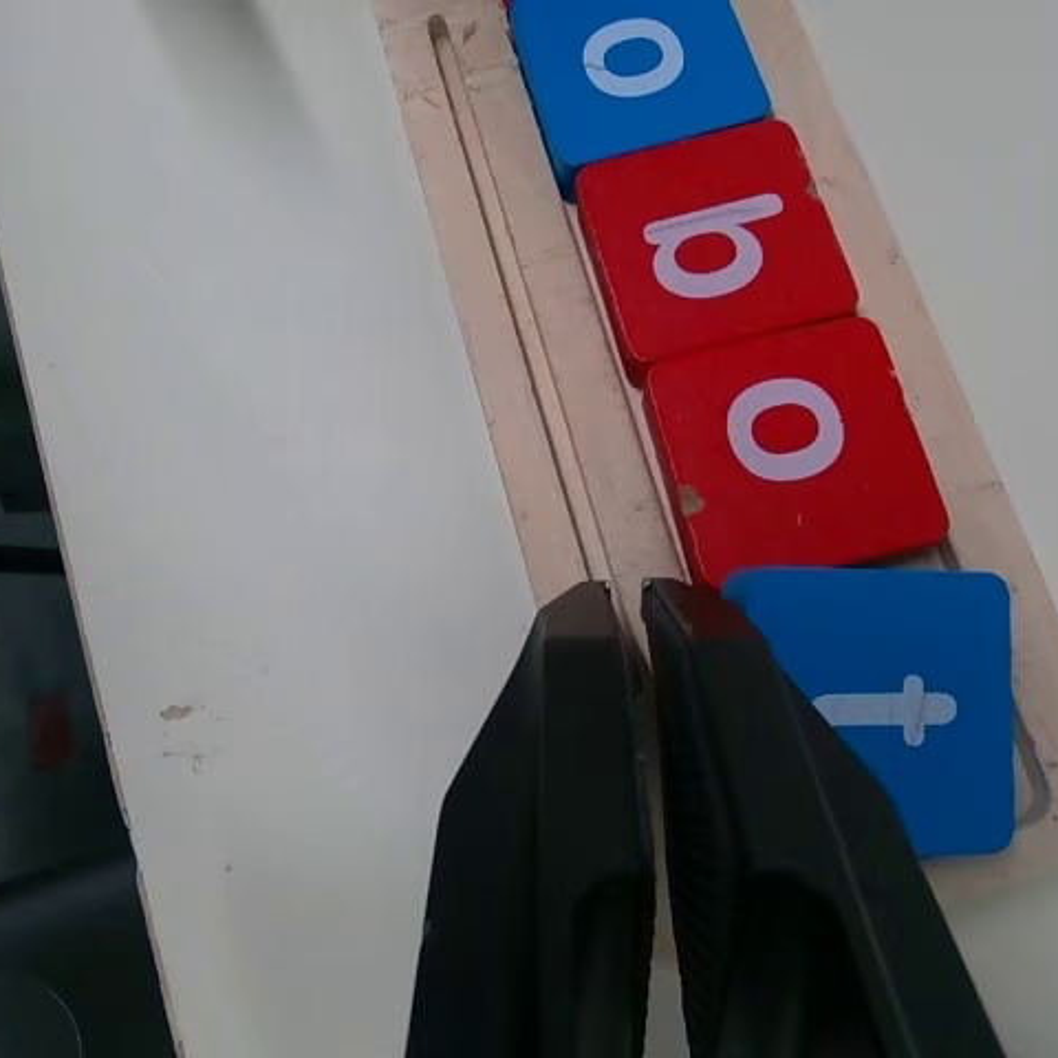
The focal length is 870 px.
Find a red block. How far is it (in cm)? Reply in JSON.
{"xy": [794, 461], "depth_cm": 10.8}
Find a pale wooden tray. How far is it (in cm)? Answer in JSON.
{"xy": [587, 497], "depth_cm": 11.8}
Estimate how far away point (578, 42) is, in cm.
12.3
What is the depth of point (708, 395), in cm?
11.0
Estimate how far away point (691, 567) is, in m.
0.109
